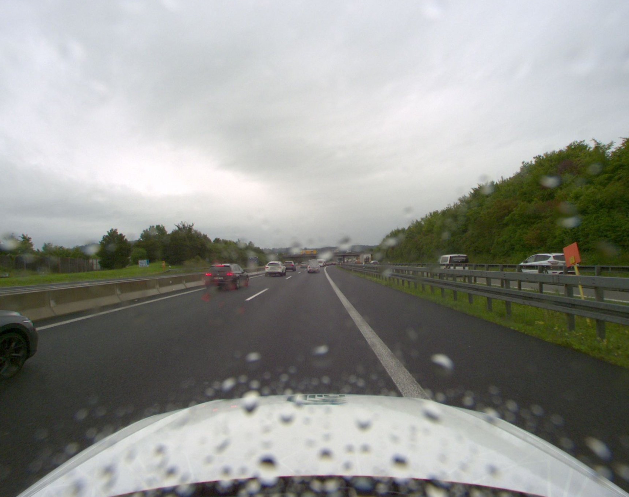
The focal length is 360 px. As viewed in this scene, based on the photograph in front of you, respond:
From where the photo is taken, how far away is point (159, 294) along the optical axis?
17.3 m

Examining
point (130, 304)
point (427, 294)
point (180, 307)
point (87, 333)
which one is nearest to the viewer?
point (87, 333)

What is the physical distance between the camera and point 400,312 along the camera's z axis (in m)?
10.4

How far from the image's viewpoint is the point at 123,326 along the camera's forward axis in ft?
28.5

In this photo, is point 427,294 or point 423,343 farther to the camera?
point 427,294

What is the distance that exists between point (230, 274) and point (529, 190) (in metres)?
39.4

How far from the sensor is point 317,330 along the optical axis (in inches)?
310

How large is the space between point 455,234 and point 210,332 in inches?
2171

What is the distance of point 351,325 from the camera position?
8367mm

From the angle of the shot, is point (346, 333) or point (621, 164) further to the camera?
point (621, 164)

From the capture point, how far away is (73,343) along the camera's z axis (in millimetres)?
6814

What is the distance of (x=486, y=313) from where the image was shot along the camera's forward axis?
374 inches

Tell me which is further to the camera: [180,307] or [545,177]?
[545,177]

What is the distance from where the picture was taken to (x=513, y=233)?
39291mm

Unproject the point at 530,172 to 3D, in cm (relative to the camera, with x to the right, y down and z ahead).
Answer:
(3026, -1041, 5066)

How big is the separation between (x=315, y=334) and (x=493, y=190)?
162 feet

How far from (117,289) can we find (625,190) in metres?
33.4

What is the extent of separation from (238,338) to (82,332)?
3.80 meters

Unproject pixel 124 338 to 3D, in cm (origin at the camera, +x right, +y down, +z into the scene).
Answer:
(-390, 183, 717)

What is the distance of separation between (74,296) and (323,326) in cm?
846

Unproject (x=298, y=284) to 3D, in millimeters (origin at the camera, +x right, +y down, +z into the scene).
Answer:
(-1091, 2420, 23738)

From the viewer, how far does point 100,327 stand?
8.41 metres

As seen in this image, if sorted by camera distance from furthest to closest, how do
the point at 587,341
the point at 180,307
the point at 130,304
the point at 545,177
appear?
1. the point at 545,177
2. the point at 130,304
3. the point at 180,307
4. the point at 587,341
